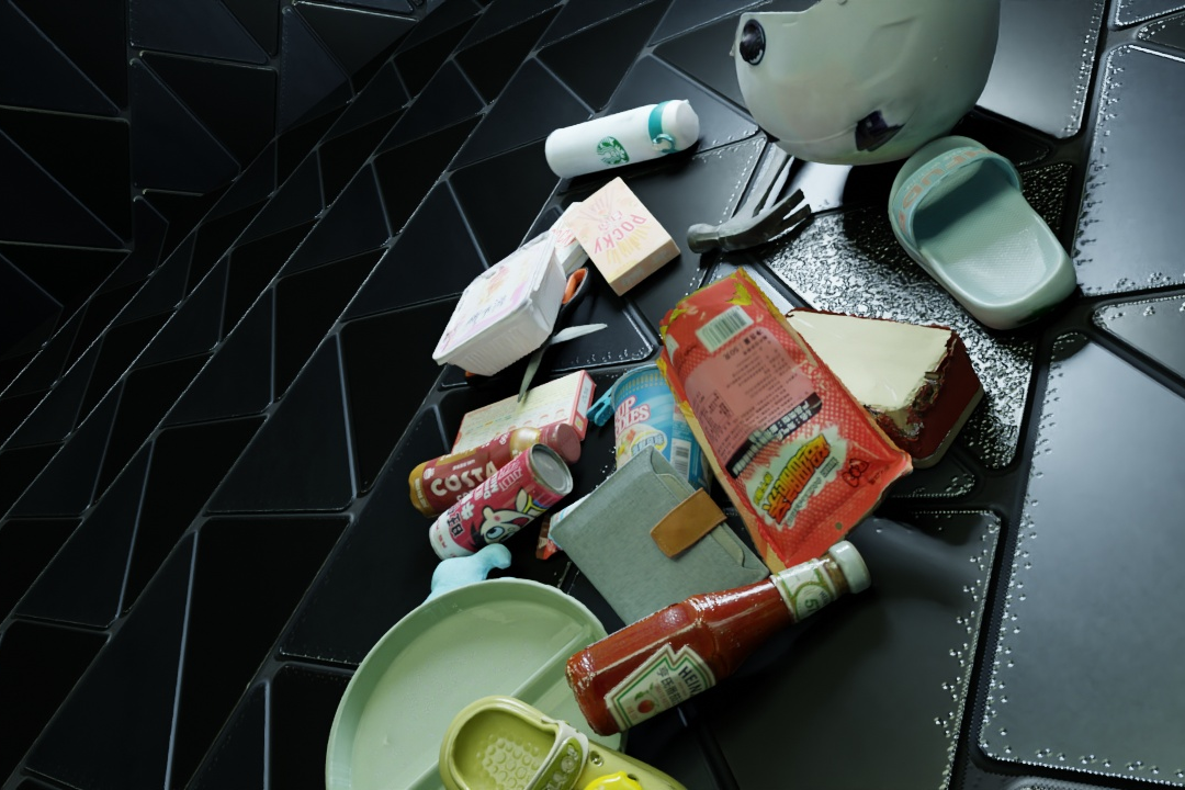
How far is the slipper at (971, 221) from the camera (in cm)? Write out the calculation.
Opposite edges: (921, 148), (1029, 320)
Physical size across the line of sight ≈ 16.2 cm
Size in pixels = √((1029 - 921)² + (320 - 148)²) = 203 px
Focal length ≈ 1010 px
Distance = focal length · physical size / size in pixels = 1010 · 16.2 / 203 = 80.6 cm
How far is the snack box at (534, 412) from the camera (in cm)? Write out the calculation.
Opposite edges: (463, 417), (591, 402)
Physical size across the line of sight ≈ 13.0 cm
Size in pixels = √((591 - 463)² + (417 - 402)²) = 129 px
Distance = focal length · physical size / size in pixels = 1010 · 13.0 / 129 = 101.8 cm
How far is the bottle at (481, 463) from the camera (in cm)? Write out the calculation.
Opposite edges: (410, 498), (576, 433)
Physical size across the line of sight ≈ 17.0 cm
Size in pixels = √((576 - 410)² + (498 - 433)²) = 178 px
Distance = focal length · physical size / size in pixels = 1010 · 17.0 / 178 = 96.5 cm
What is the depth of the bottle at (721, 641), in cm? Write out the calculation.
Opposite edges: (577, 703), (863, 559)
Physical size across the line of sight ≈ 21.0 cm
Size in pixels = √((863 - 577)² + (703 - 559)²) = 320 px
Distance = focal length · physical size / size in pixels = 1010 · 21.0 / 320 = 66.3 cm
